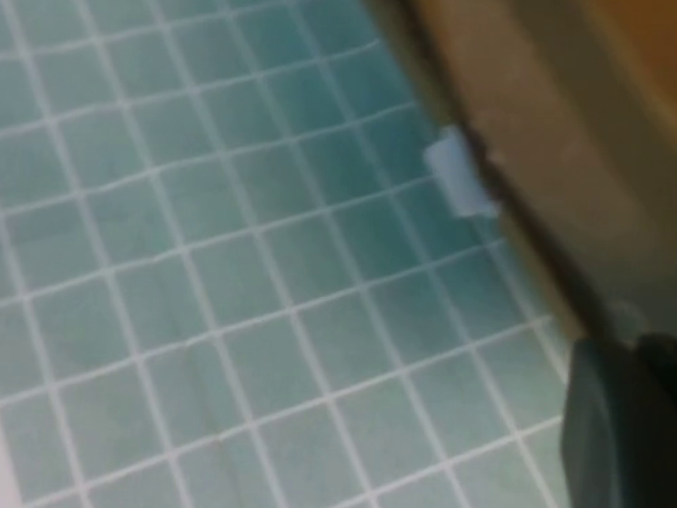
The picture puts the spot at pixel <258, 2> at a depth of 504 mm.
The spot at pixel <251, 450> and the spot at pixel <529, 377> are 147 mm apart.
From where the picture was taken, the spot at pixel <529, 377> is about 426 mm away.
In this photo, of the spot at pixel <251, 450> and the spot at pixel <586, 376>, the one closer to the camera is the spot at pixel <586, 376>.
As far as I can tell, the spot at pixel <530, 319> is 442 mm from the camera.
